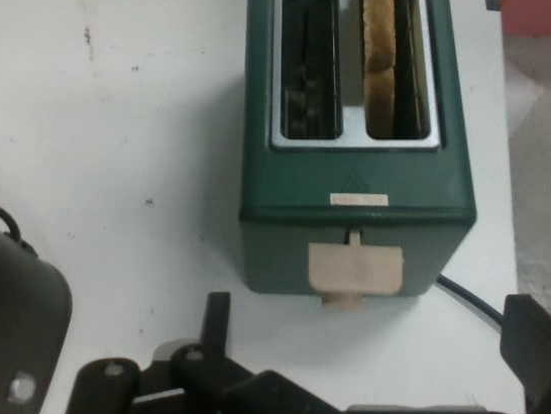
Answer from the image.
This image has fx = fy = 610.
1. What's the range from the camera to the toaster @ [355, 176]? [cm] Round it. Answer in JSON.
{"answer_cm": 33}
2. Find the distance between the bread @ [376, 34] and the camera. [cm] Round it. Answer in JSON.
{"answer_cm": 32}
3. The bread @ [376, 34] to the toaster @ [355, 176], how far? [cm] Round it. Answer in JSON.
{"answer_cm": 7}
